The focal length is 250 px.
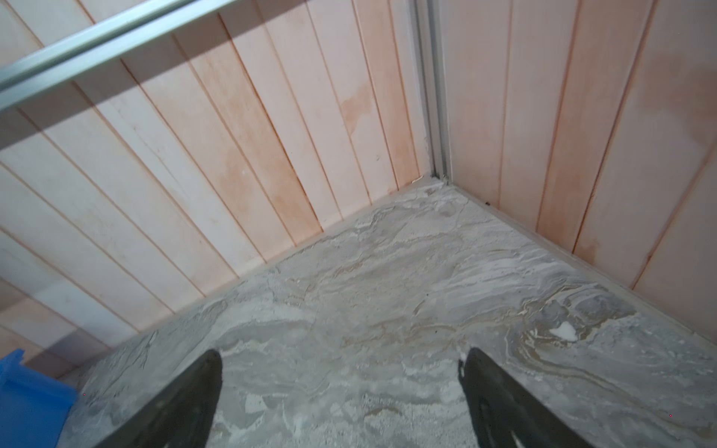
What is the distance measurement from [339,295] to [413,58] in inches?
15.56

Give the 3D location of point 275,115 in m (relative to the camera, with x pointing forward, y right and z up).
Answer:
(0.411, -0.109, 0.160)

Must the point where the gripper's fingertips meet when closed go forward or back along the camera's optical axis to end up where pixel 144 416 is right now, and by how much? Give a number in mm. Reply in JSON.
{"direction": "back", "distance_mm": 30}

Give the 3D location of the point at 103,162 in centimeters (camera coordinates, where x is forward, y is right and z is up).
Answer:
(37.2, -35.3, 7.9)

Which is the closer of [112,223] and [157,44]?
[157,44]

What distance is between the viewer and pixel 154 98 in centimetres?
35.6

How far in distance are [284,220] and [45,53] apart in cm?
35.5

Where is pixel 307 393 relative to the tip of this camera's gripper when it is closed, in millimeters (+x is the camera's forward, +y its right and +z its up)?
(205, -39, -145)

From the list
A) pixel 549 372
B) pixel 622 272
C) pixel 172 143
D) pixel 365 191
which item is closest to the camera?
pixel 549 372

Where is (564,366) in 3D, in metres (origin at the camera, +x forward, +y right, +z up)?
(0.240, 0.214, -0.132)

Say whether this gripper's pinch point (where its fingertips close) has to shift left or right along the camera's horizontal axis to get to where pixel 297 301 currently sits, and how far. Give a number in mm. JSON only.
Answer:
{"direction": "left", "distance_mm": 69}

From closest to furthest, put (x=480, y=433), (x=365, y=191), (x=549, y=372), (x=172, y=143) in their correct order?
(x=480, y=433), (x=549, y=372), (x=172, y=143), (x=365, y=191)

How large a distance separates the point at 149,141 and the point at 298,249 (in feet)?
0.951

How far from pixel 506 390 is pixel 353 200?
460 mm

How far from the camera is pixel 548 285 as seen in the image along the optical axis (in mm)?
294

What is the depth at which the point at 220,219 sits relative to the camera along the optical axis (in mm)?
462

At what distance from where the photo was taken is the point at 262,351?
0.360 meters

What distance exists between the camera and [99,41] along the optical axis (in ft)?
0.948

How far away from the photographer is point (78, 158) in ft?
1.185

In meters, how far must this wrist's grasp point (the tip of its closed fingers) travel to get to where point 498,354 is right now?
0.251

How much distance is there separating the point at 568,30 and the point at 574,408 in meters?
0.336

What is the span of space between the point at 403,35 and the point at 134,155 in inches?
18.14

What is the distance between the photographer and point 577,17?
243 millimetres

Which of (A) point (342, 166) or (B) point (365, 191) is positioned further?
(B) point (365, 191)

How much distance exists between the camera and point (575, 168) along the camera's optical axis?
304 mm

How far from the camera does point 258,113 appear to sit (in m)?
0.404

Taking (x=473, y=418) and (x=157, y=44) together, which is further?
(x=157, y=44)
